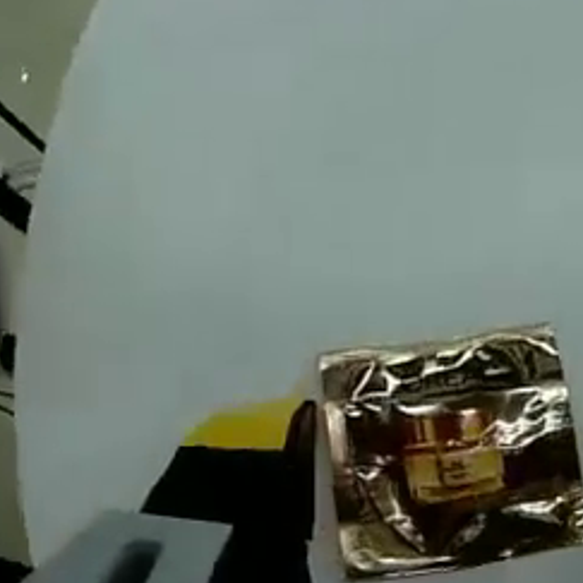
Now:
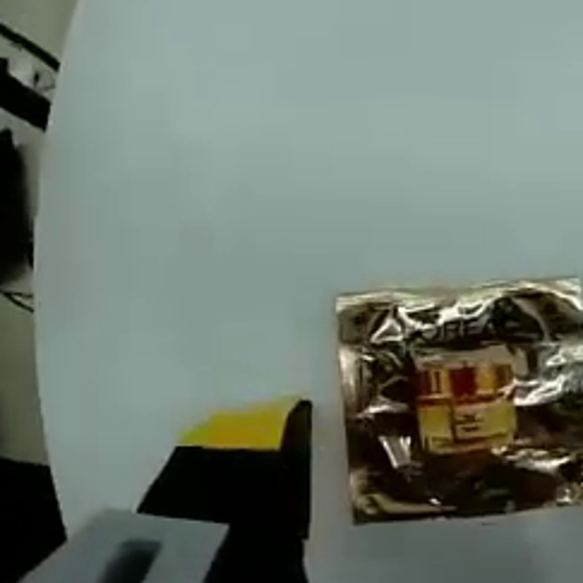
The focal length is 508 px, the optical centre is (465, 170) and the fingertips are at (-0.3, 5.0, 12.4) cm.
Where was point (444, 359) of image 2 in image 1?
[427, 409]
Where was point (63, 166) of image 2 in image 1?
[50, 240]
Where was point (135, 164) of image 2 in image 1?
[120, 237]
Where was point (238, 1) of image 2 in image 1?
[219, 86]
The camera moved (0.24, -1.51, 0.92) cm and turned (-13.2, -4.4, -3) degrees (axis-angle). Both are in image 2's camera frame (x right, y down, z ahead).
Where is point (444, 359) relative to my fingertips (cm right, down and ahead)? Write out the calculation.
Match in image 1: (427, 409)
Lens distortion: too large to triangulate
Depth ~ 11.9 cm
Right of the camera ~ -0.5 cm
Down from the camera ~ 4.7 cm
Offset = (right, down, depth) - fingertips = (-0.5, 4.7, 11.9) - (-0.3, 5.0, 12.4) = (-0.2, -0.3, -0.5) cm
Between the fingers? yes
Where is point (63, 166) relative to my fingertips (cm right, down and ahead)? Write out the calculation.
Match in image 1: (50, 240)
Lens distortion: too large to triangulate
Depth ~ 13.3 cm
Right of the camera ~ -13.7 cm
Down from the camera ~ -0.1 cm
Offset = (right, down, depth) - fingertips = (-13.7, -0.1, 13.3) - (-0.3, 5.0, 12.4) = (-13.4, -5.1, 0.9) cm
Between the fingers? no
